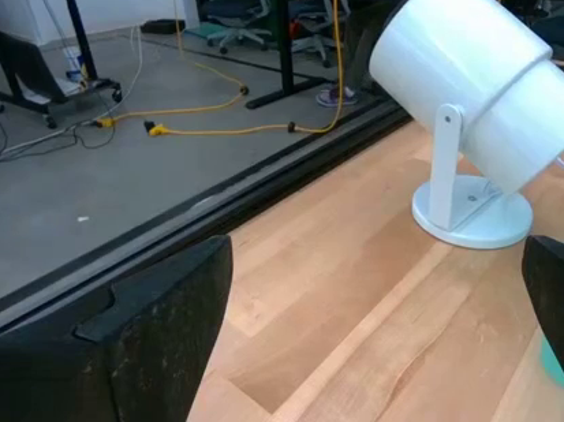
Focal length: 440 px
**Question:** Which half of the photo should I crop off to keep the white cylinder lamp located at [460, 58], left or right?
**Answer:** left

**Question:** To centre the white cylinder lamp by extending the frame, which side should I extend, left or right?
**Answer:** right

